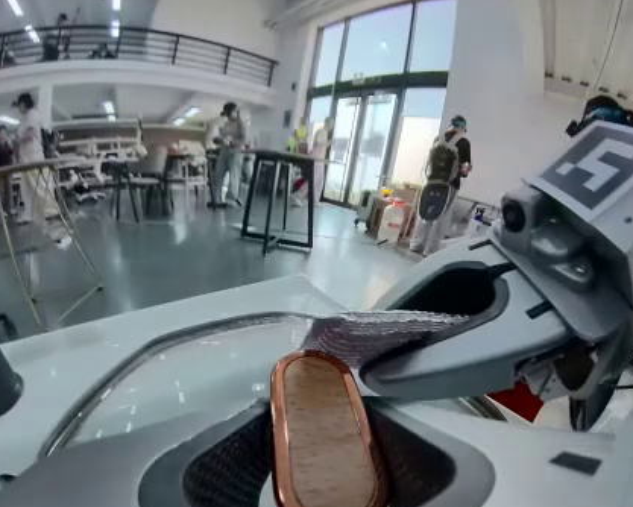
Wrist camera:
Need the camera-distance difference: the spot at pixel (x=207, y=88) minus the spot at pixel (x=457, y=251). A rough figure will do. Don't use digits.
Four thousand one hundred eighty-five millimetres
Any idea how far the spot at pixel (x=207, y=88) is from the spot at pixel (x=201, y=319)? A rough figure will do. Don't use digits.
Six thousand forty-nine millimetres
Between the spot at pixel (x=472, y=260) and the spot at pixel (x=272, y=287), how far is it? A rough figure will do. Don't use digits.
Two hundred sixteen millimetres
